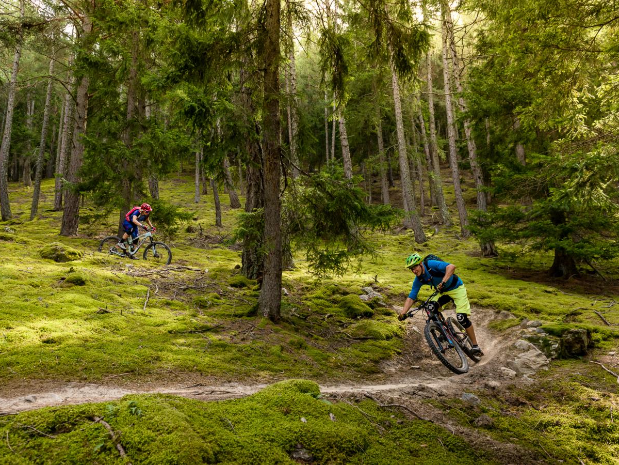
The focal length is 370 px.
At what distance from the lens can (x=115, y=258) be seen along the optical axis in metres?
11.9

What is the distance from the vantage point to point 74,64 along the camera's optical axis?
12.3 meters

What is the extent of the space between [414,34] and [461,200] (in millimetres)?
14159

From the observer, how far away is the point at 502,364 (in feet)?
23.5

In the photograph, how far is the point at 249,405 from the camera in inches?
158

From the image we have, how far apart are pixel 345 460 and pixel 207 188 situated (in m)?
33.8

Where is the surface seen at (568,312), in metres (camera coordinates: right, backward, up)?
(6.23, -9.51, -1.95)

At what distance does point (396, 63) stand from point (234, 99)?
10.9ft

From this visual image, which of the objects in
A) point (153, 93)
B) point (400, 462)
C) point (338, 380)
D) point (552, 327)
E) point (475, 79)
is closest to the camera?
point (400, 462)

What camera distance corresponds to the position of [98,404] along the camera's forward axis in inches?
128

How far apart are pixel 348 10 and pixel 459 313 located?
657 cm

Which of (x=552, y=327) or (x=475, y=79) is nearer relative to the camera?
(x=552, y=327)

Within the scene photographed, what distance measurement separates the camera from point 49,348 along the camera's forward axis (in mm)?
5077

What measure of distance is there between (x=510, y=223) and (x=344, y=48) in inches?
362

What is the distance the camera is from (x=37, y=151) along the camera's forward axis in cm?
2789

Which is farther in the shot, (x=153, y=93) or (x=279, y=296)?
(x=153, y=93)

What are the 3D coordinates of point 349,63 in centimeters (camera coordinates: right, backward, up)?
(84, -810, 364)

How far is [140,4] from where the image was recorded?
1140cm

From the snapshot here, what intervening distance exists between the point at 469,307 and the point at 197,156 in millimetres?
25281

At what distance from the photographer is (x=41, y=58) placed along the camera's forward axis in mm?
29690

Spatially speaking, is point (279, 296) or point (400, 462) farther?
point (279, 296)

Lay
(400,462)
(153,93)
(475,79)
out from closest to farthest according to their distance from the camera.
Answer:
(400,462) < (153,93) < (475,79)

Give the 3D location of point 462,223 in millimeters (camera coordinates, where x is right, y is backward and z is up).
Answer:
(7864, -19875, 439)
